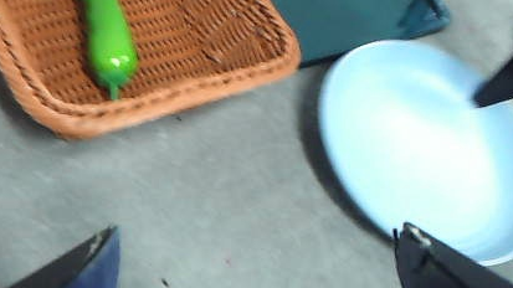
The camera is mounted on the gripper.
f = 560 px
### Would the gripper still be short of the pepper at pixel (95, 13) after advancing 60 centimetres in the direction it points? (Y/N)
N.

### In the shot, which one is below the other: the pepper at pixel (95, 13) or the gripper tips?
The gripper tips.

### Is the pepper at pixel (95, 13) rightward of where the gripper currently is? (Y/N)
N.

